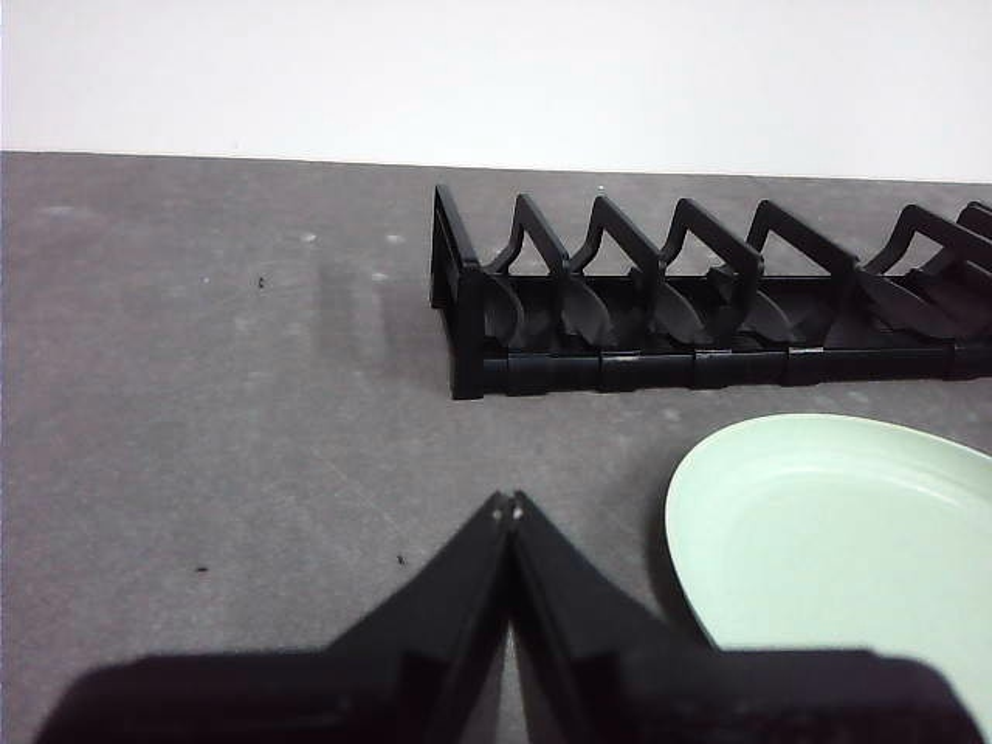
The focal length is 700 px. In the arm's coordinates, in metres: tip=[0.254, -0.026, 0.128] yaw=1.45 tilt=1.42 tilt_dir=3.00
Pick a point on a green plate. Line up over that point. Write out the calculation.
Green plate: at (837, 558)
Spot straight below the gripper: below the picture
Gap right in the picture ~ 0.150 m
Gap up in the picture ~ 0.116 m
Picture right, in the arm's axes = (cos(yaw), sin(yaw)) = (cos(1.45), sin(1.45)) = (0.121, 0.993)
Picture up, in the arm's axes = (-sin(yaw), cos(yaw)) = (-0.993, 0.121)
Move = gap right * picture right + gap up * picture up = 0.150 * (0.121, 0.993) + 0.116 * (-0.993, 0.121) = (-0.097, 0.163) m
Target = tip + move = (0.254, -0.026) + (-0.097, 0.163) = (0.157, 0.137) m
Length of the move = sqrt((-0.097)**2 + 0.163**2) = 0.190 m
Lined up before the move (within 0.02 m)? 0.190 >= 0.02, so no
